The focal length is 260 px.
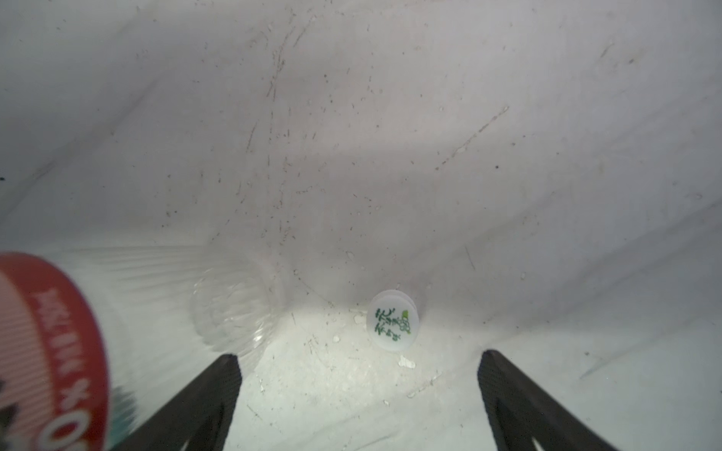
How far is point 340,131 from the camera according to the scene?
0.164 meters

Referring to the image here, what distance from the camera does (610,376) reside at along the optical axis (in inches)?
5.65

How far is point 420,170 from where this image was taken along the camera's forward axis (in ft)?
0.517

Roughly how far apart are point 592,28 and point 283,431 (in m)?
0.293

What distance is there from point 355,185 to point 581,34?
0.514ft

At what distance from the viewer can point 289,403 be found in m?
0.161

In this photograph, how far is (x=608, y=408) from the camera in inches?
5.64

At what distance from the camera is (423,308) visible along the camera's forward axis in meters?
0.155

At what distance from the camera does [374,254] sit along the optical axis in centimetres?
15.9

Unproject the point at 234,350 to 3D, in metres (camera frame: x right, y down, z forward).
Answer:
(-0.082, 0.075, 0.166)

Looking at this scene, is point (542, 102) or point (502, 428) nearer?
point (502, 428)

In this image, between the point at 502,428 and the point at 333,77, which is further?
the point at 333,77

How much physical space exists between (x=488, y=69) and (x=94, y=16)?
287mm

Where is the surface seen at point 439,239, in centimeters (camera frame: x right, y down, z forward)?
(4.7, 0.8, 15.5)

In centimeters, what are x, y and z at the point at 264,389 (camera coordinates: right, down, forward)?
(-6.1, 9.6, 16.3)

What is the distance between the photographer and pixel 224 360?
0.089 m

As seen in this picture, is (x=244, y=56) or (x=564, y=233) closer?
(x=564, y=233)

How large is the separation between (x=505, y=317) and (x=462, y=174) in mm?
81

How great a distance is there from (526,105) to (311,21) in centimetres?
14.6

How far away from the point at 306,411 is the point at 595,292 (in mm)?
180

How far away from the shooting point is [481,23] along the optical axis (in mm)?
157
